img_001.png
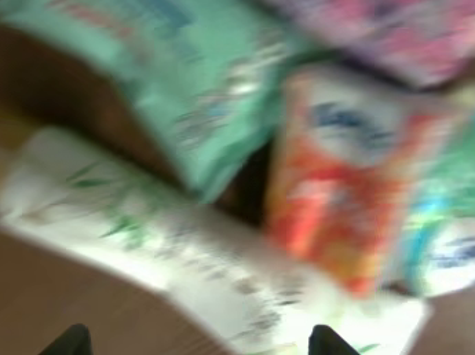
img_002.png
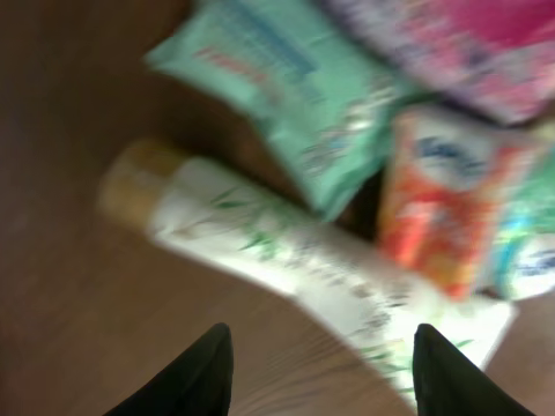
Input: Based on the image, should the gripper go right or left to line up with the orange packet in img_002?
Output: Right
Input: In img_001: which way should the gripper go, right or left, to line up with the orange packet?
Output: Right
